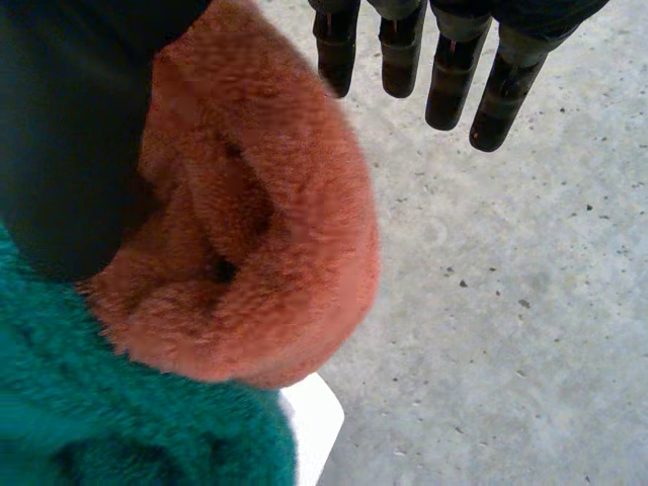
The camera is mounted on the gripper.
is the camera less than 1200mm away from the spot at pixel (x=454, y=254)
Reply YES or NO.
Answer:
YES
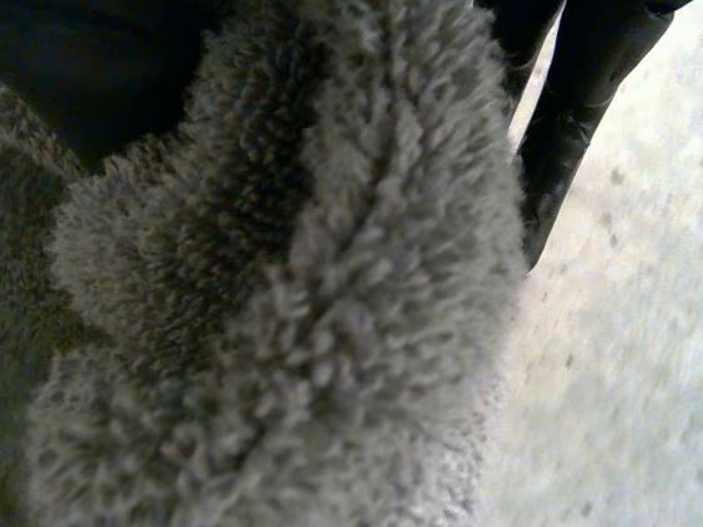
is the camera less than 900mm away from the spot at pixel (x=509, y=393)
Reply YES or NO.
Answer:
YES
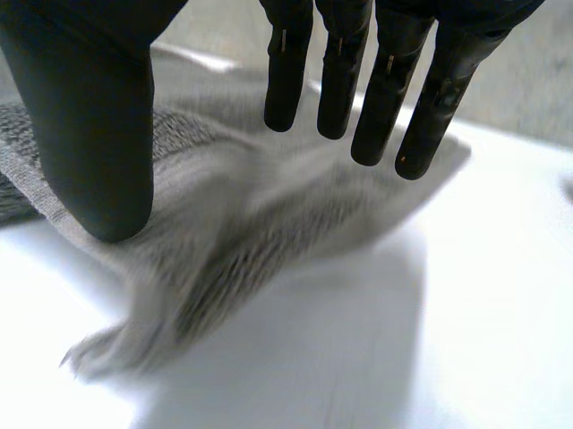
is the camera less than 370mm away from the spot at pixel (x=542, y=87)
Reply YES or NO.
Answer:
NO
